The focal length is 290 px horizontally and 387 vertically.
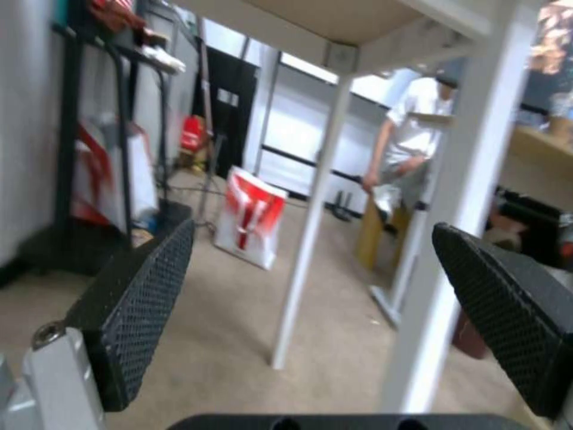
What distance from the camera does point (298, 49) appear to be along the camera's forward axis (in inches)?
27.25

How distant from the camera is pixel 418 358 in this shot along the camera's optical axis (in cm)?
32.3

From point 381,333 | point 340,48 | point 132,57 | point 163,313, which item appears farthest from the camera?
point 381,333

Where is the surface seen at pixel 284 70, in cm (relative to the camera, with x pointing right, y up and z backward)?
(-3.3, 107.0, -284.5)

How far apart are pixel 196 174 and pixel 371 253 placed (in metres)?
1.52

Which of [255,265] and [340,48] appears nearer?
[340,48]

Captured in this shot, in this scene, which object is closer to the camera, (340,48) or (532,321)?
(532,321)

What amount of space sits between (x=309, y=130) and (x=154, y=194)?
211.3 cm

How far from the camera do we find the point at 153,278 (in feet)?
0.29

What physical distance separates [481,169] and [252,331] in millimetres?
896

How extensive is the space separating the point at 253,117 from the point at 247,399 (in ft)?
7.76

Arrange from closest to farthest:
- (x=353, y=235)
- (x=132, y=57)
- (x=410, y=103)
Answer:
(x=132, y=57), (x=410, y=103), (x=353, y=235)

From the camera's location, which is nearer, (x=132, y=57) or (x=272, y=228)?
(x=132, y=57)

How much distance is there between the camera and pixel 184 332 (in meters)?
0.93

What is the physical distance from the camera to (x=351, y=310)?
4.641ft

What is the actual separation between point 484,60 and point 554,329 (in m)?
0.29

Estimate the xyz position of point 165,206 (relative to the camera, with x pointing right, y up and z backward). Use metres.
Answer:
(-0.608, 0.035, -1.446)

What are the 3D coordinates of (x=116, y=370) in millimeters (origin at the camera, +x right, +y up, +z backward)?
(-43, -29, -73)

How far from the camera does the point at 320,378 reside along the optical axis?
95.2 cm

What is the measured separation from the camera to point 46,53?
2.775ft

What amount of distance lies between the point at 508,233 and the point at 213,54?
244.6cm

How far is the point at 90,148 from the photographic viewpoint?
0.96 metres

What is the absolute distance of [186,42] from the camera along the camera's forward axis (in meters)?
2.08
